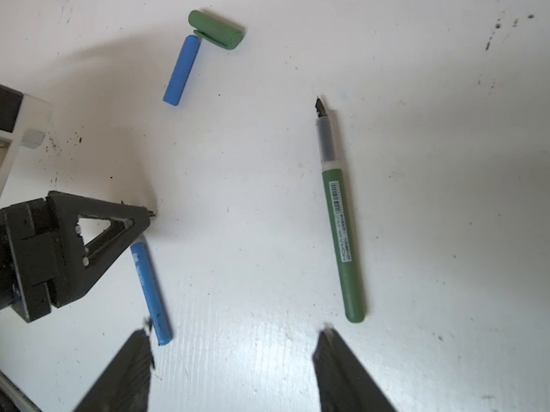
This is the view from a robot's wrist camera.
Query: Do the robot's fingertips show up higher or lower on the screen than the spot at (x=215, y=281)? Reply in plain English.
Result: The robot's fingertips are lower in the photo.
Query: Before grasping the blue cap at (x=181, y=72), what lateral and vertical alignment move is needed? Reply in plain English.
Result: Jog 41 millimeters left and 25 millimeters up.
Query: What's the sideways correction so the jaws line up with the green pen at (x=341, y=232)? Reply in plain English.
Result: Something like 63 millimeters right.
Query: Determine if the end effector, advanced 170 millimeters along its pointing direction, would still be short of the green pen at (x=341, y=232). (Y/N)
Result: N
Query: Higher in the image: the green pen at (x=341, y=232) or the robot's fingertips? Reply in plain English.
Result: The green pen at (x=341, y=232) is higher in the image.
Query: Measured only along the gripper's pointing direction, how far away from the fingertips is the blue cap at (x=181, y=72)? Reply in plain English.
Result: 224 millimeters ahead.
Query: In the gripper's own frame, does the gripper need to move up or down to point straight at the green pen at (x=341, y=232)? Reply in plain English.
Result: Shift down.
